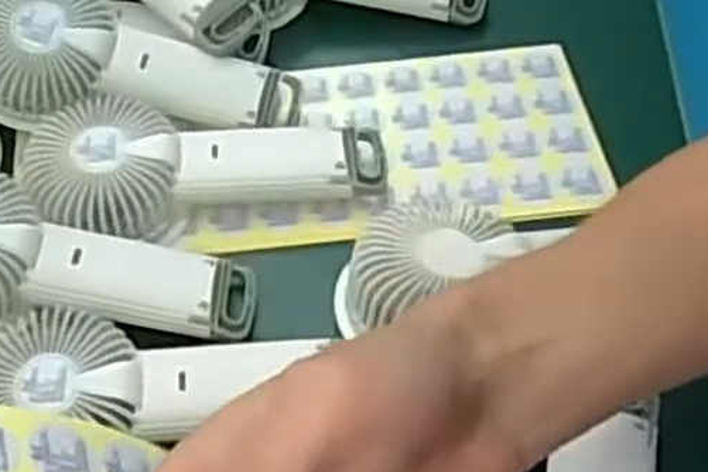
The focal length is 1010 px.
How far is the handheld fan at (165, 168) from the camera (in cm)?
51.5
